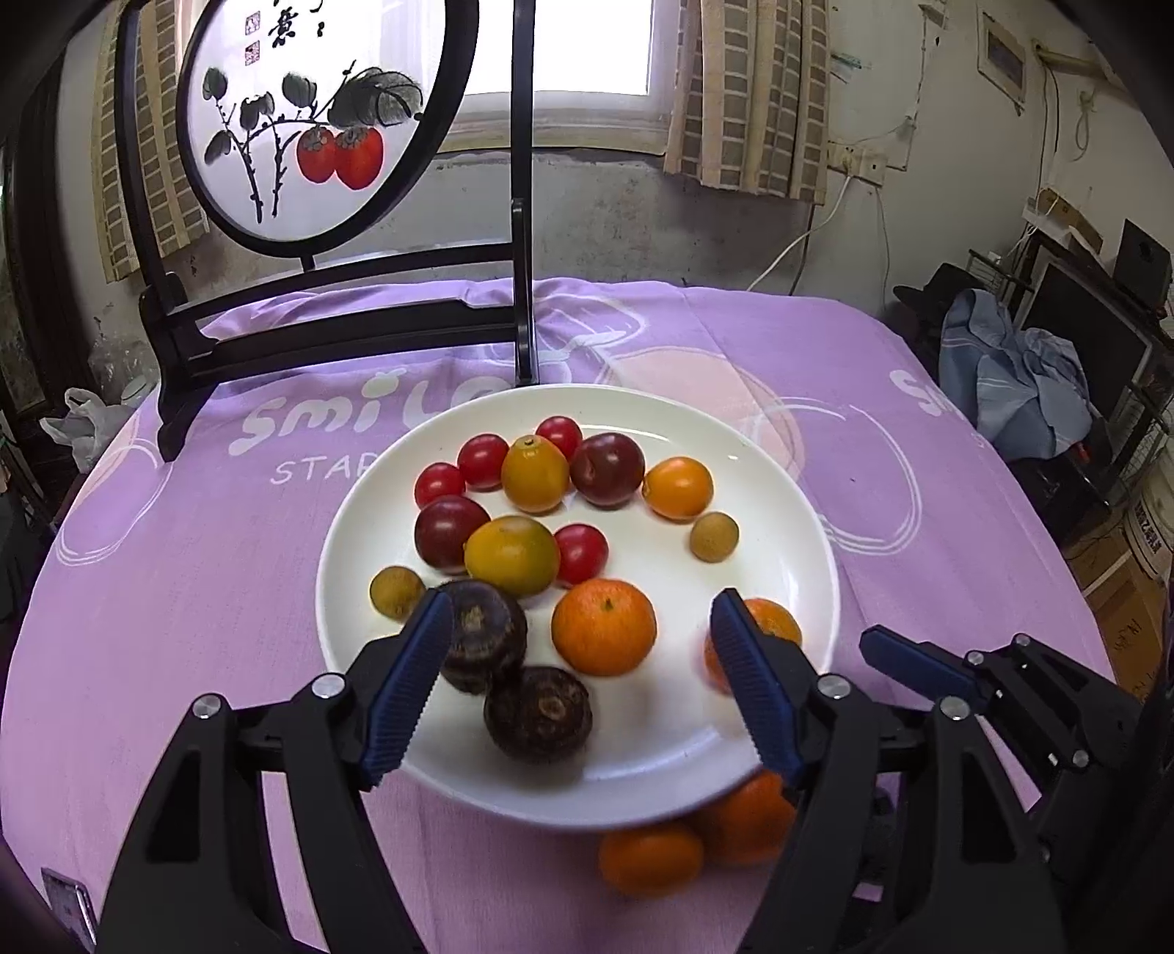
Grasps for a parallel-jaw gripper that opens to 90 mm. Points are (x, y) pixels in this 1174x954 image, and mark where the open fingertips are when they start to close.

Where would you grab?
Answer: [[671, 564], [747, 523]]

